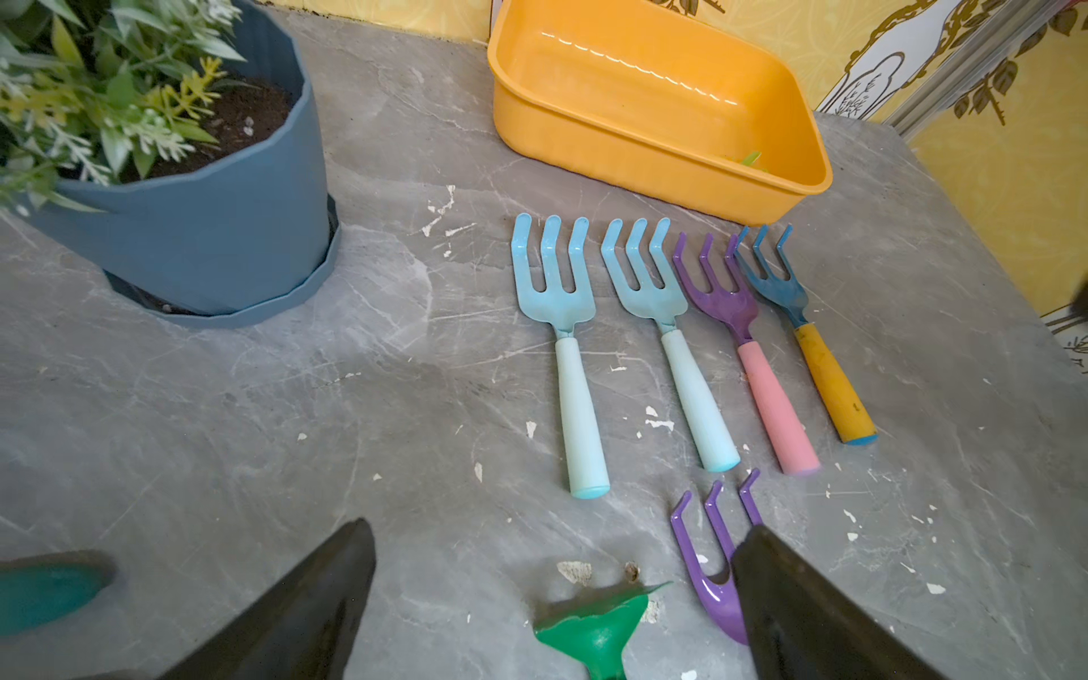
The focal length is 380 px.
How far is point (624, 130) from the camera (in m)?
0.322
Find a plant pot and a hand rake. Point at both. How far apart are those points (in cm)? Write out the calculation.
Plant pot: at (217, 239), depth ≈ 17.6 cm
Hand rake: at (655, 303), depth ≈ 33.3 cm
Offset in the image plane ≈ 24.9 cm
Depth offset = 33.3 − 17.6 = 15.7 cm
Distance = √(offset in the image plane² + depth offset²) = √(24.9² + 15.7²) = 29.4 cm
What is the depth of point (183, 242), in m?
0.168
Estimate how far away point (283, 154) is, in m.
0.172
